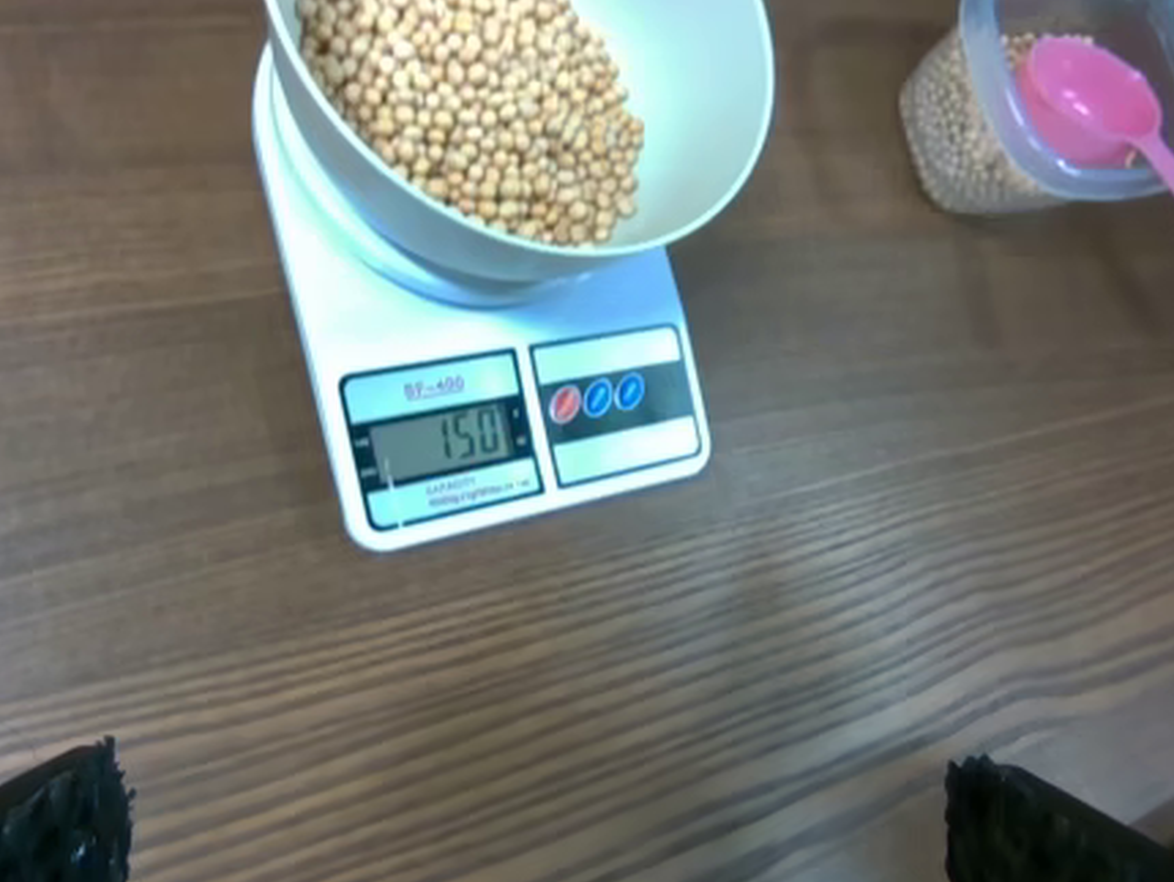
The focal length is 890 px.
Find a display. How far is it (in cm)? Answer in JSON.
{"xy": [443, 443], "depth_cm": 31.6}
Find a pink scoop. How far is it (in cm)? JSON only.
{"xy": [1093, 94], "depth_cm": 44.9}
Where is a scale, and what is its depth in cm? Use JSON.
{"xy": [506, 391], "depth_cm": 32.7}
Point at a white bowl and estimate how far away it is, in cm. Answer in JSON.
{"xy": [686, 39], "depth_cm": 32.0}
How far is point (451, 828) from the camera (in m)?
0.312
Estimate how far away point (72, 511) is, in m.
0.282
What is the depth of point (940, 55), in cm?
42.8
